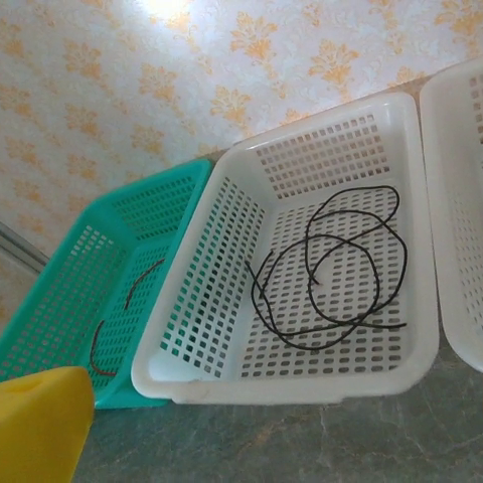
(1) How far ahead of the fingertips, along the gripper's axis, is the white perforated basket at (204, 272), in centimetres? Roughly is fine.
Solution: 31 centimetres.
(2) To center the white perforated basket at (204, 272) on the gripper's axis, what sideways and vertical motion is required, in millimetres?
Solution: 95 millimetres to the left, 155 millimetres down.
